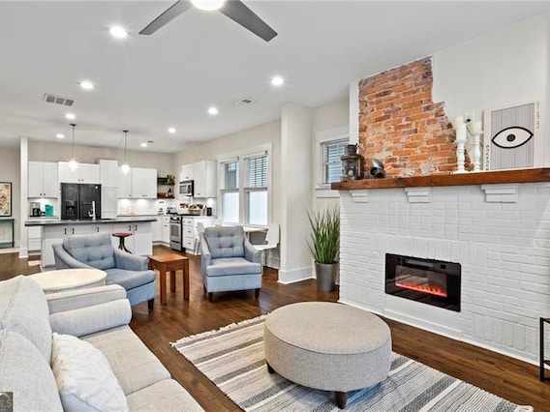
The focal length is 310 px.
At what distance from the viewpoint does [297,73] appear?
388 centimetres

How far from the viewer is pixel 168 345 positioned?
2812mm

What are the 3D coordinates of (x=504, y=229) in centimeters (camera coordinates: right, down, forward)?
(202, 21, 286)

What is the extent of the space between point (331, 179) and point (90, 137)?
5.90 m

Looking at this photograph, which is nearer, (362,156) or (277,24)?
(277,24)

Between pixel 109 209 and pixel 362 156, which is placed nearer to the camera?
pixel 362 156

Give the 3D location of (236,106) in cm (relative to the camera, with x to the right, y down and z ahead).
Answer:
(-64, -165, 519)

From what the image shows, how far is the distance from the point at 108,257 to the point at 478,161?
4217 mm

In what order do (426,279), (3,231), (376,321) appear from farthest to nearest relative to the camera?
(3,231) → (426,279) → (376,321)

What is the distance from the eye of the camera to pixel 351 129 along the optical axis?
4.23 m

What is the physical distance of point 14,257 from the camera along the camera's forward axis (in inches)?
273

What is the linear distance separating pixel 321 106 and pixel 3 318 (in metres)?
4.91

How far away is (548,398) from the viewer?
2.20m

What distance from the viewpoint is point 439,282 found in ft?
10.9

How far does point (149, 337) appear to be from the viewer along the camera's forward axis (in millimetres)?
2971

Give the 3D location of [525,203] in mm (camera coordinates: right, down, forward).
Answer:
(2107, -21, 2741)

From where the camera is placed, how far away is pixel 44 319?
1.47 meters

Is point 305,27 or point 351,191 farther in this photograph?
point 351,191

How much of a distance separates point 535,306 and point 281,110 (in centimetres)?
417

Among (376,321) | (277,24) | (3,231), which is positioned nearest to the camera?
(376,321)

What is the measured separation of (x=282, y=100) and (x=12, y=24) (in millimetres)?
3286

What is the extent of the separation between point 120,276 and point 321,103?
3.85 metres

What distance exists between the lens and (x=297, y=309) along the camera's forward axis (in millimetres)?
2572
